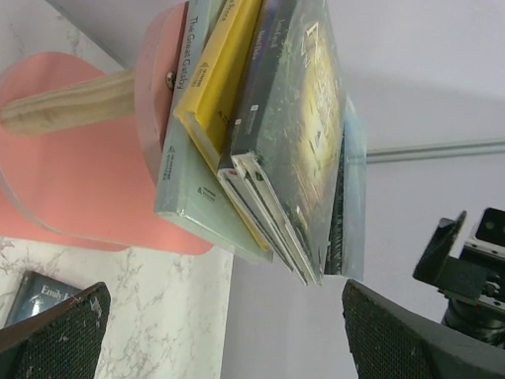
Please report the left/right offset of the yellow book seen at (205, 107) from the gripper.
1.1 centimetres to the left, roughly.
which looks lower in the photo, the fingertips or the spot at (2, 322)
In the photo, the spot at (2, 322) appears lower than the fingertips.
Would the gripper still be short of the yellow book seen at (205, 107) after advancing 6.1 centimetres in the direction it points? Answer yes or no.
Yes
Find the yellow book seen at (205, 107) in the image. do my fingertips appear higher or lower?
The fingertips are lower in the image.
